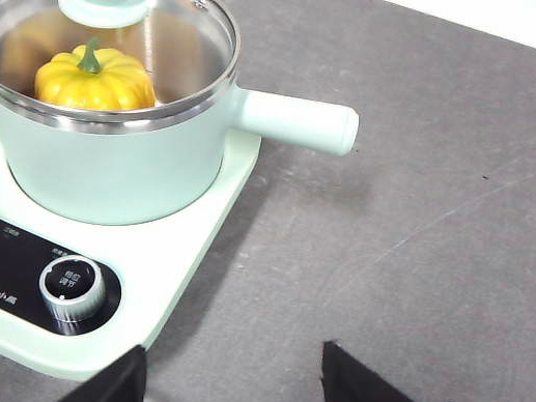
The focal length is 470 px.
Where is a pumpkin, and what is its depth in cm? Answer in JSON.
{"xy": [95, 81], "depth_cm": 31.0}
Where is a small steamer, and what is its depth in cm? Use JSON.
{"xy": [120, 166], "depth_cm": 26.6}
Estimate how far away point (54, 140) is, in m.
0.251
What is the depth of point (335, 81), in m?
0.526
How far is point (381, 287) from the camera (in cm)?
37.3
